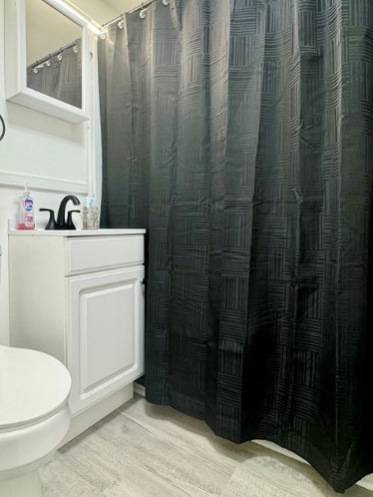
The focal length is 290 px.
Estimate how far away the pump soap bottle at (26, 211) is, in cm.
129.7
